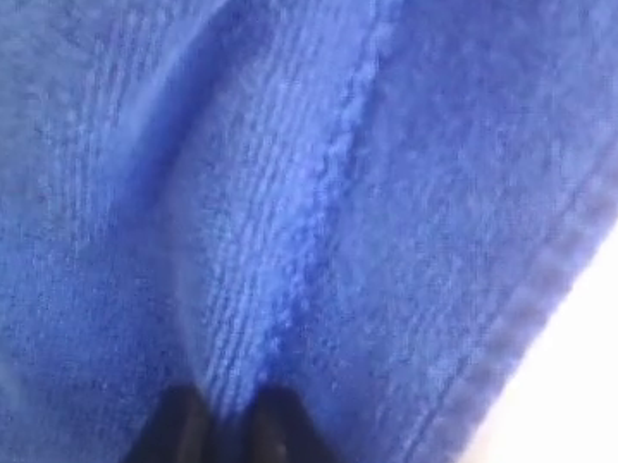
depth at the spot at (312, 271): 11.5 centimeters.
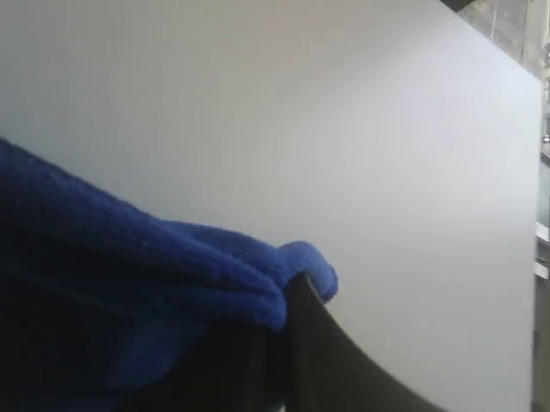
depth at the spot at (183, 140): 23.4 centimeters.
